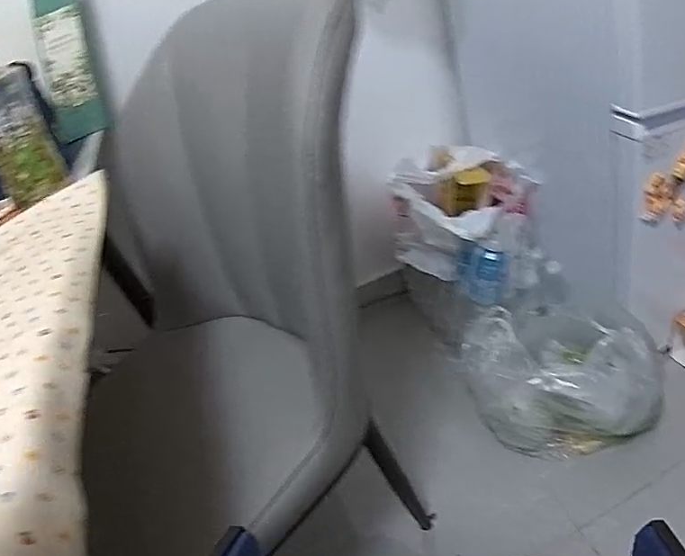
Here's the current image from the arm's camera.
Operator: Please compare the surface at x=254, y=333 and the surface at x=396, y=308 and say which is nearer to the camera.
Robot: surface at x=254, y=333
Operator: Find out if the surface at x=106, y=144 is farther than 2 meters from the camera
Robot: No
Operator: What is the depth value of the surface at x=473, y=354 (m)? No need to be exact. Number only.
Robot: 0.97
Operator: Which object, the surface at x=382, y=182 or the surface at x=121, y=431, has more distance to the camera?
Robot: surface at x=382, y=182
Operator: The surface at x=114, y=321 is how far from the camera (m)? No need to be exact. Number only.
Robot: 1.20
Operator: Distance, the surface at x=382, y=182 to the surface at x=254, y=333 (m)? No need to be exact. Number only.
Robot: 0.63
